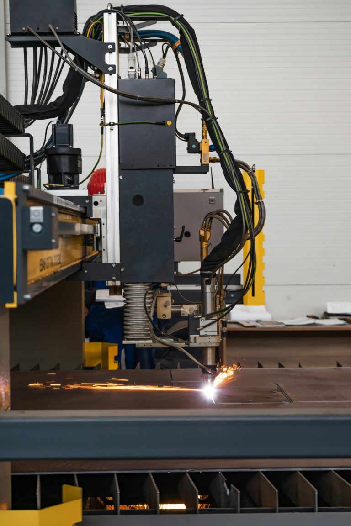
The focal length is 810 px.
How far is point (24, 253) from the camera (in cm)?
191.6
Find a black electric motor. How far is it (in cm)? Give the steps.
Position in the image: (63, 159)
Opposite edges: (62, 124), (65, 188)
Size in pixels = √((65 − 62)² + (188 − 124)²) = 64 px
Physical size ≈ 22.5 cm
Depth = focal length × physical size ÷ size in pixels = 810 × 22.5 ÷ 64 = 284.8 cm
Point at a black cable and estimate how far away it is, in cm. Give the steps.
Position in the image: (110, 89)
Opposite edges: (27, 27), (210, 116)
Size in pixels = √((210 − 27)² + (116 − 27)²) = 203 px
Physical size ≈ 67.3 cm
Depth = focal length × physical size ÷ size in pixels = 810 × 67.3 ÷ 203 = 268.5 cm
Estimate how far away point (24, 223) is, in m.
1.90
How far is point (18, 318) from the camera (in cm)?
387.1
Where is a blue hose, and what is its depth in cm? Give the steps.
Position in the image: (159, 35)
Opposite edges: (121, 33), (181, 45)
Size in pixels = √((181 − 121)² + (45 − 33)²) = 61 px
Physical size ≈ 21.3 cm
Depth = focal length × physical size ÷ size in pixels = 810 × 21.3 ÷ 61 = 282.8 cm
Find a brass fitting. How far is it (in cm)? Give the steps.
Position in the image: (204, 145)
Opposite edges: (204, 120), (205, 163)
Size in pixels = √((205 − 204)² + (163 − 120)²) = 43 px
Physical size ≈ 14.7 cm
Depth = focal length × physical size ÷ size in pixels = 810 × 14.7 ÷ 43 = 276.9 cm
